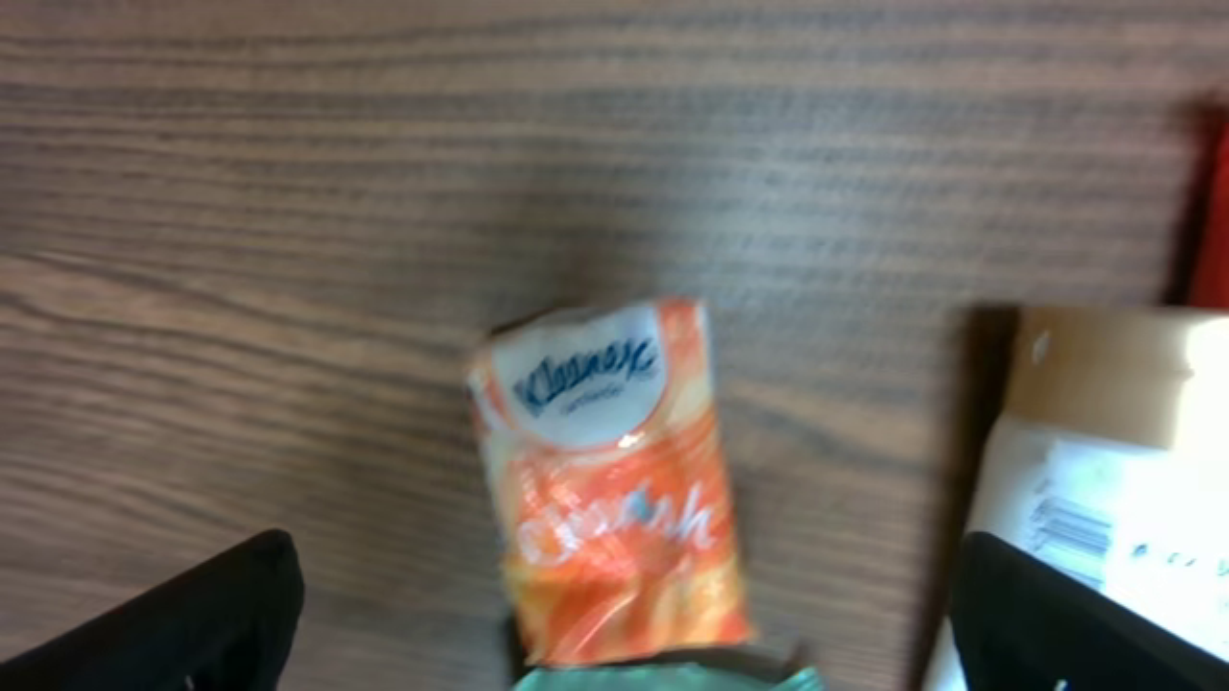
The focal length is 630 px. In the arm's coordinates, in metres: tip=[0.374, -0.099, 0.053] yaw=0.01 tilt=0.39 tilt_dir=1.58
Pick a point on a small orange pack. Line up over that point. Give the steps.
Small orange pack: at (590, 382)
Spot straight below the gripper: (613, 505)
Error right in the picture ≈ -0.005 m
Error up in the picture ≈ 0.024 m
Picture right, in the arm's axes = (cos(yaw), sin(yaw)) = (cos(0.01), sin(0.01)) = (1.000, 0.010)
Picture up, in the arm's axes = (-sin(yaw), cos(yaw)) = (-0.010, 1.000)
Move = error right · picture right + error up · picture up = -0.005 · (1.000, 0.010) + 0.024 · (-0.010, 1.000) = (-0.005, 0.024) m
Goal = tip + move = (0.374, -0.099) + (-0.005, 0.024) = (0.369, -0.075) m
Length of the move = √((-0.005)² + 0.024²) = 0.025 m
Lined up to begin with (within 0.02 m)? 0.025 ≥ 0.02, so no
